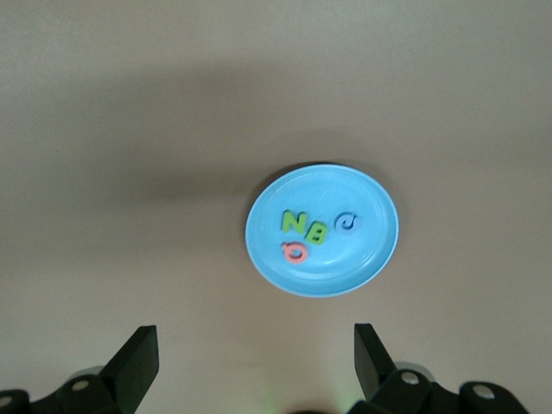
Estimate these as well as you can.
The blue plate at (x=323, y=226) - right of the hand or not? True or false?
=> True
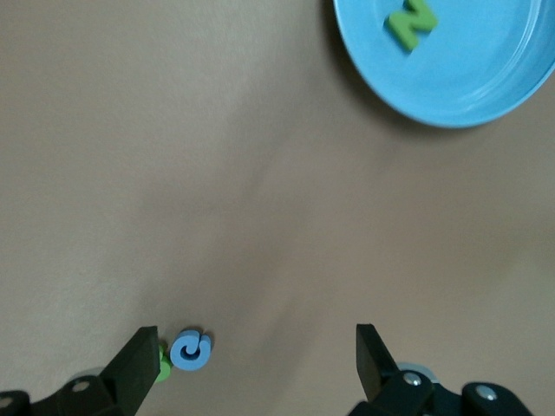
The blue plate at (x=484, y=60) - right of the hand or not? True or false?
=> True
